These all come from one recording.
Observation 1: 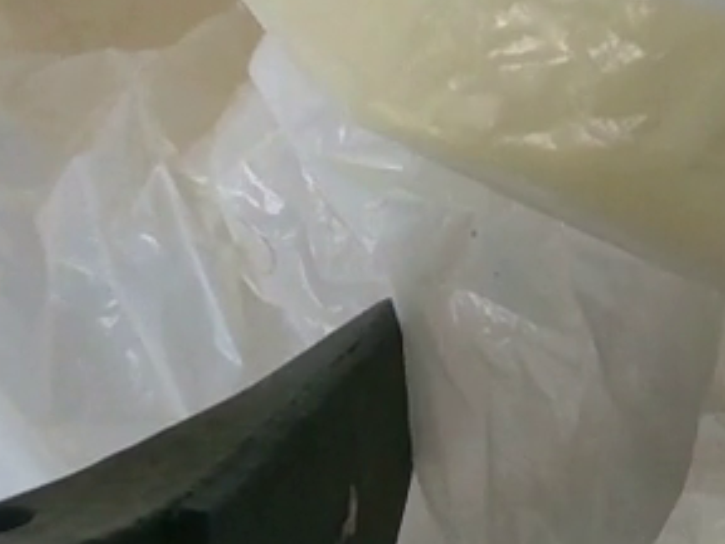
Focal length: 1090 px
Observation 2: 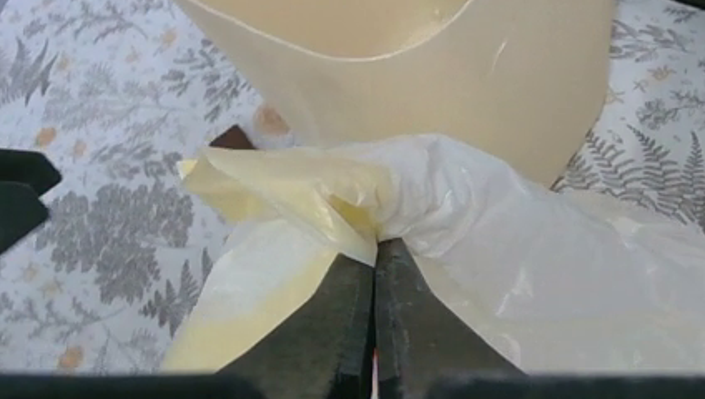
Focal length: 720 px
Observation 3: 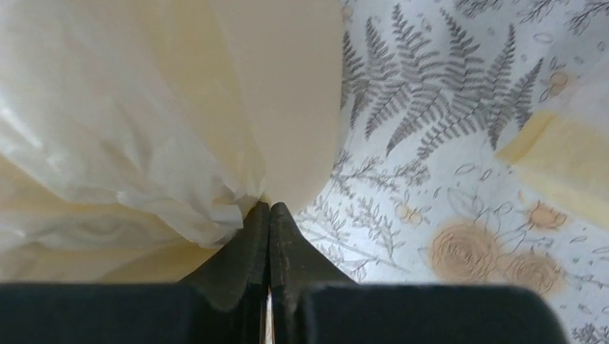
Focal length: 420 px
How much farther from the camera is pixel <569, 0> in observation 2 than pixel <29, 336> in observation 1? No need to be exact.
6 inches
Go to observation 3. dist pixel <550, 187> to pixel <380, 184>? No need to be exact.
about 4 inches
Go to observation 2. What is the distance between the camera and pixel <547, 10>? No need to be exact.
about 13 inches
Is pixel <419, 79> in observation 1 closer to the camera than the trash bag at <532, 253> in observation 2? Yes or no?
yes
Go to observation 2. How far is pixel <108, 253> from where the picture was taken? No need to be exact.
about 24 inches
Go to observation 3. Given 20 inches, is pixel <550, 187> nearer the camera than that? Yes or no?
yes
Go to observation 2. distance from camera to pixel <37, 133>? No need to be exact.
about 27 inches
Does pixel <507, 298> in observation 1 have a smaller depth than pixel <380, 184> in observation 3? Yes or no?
yes
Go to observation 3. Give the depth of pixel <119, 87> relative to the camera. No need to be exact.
about 5 inches
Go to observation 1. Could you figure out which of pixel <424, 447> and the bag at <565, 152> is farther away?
pixel <424, 447>
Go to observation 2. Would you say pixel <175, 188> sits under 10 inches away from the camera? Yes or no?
no
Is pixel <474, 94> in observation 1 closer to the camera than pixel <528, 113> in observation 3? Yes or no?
yes
